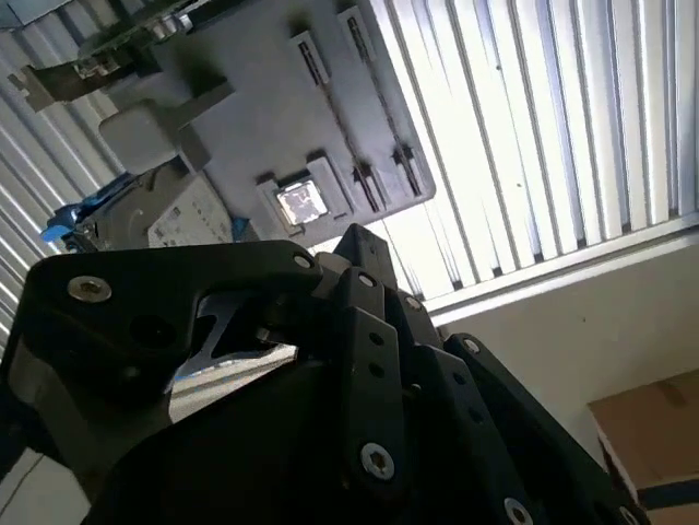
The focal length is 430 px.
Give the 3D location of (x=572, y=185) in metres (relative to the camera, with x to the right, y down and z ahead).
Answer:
(0.194, -0.066, 0.371)

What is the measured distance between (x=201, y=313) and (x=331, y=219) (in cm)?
28.9

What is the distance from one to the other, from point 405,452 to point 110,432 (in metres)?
0.044

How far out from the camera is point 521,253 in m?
0.403

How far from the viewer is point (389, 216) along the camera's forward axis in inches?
14.81

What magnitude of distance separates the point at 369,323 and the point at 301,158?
0.907 feet

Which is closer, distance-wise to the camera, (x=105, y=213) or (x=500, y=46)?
(x=105, y=213)

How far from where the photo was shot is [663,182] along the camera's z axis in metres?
0.364

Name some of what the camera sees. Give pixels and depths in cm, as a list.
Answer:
- fixture [360,142]: 34.2 cm

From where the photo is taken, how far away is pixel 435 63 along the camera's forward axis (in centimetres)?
32.0

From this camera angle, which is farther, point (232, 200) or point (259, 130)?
point (232, 200)

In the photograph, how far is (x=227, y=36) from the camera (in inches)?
11.99

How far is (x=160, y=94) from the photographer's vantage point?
32.6cm

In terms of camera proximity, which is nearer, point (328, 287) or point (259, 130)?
point (328, 287)

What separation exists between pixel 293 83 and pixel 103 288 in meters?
0.283

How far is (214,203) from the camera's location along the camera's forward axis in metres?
0.350

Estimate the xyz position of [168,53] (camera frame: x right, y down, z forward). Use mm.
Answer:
(-131, -151, 311)

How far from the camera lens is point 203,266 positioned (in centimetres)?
9.0
